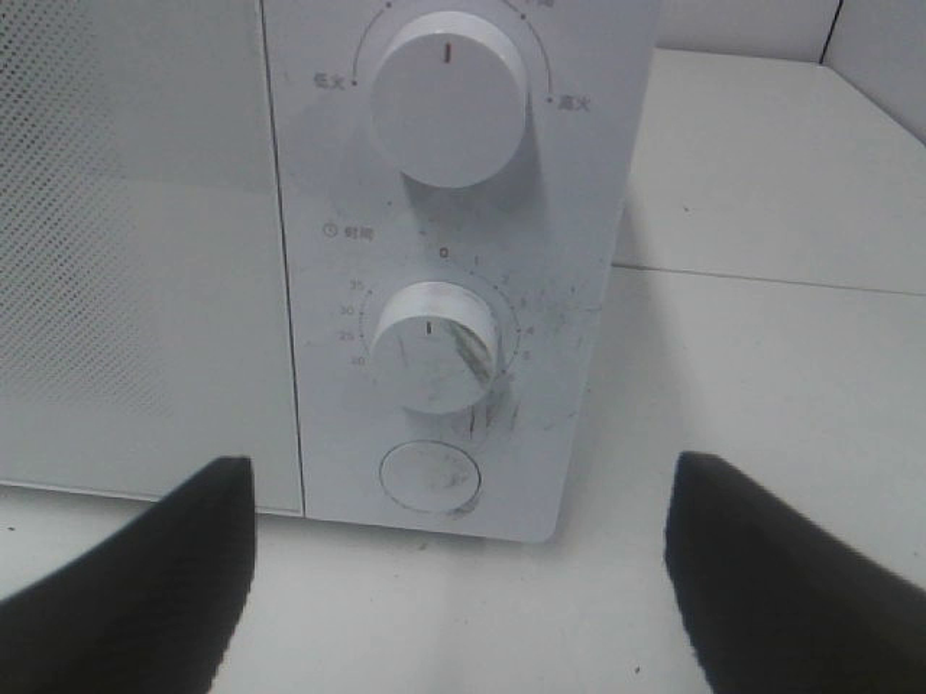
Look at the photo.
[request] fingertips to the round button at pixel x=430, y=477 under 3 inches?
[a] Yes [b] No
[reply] b
